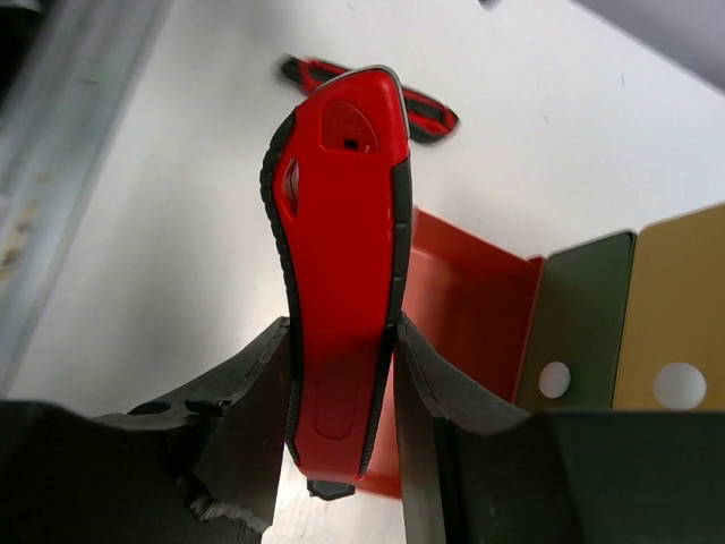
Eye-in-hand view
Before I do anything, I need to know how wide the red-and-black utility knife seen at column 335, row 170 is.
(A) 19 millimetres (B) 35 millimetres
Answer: B
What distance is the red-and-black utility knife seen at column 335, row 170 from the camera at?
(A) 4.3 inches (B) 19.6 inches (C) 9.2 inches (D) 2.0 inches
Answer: A
